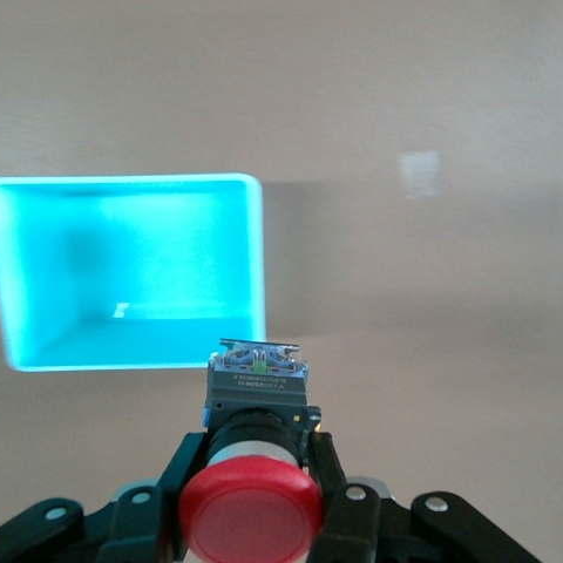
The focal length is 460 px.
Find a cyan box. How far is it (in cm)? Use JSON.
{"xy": [121, 272], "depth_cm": 32.0}
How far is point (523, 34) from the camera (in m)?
0.295
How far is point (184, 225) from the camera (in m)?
0.314
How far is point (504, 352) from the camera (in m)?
0.342
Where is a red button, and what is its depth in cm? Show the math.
Location: (251, 509)
Edges: (180, 509), (320, 509)
Size in pixels = 320 - 180 = 140 px
Physical size ≈ 3.6 cm
Depth = focal length × physical size / size in pixels = 460 × 3.6 / 140 = 11.8 cm
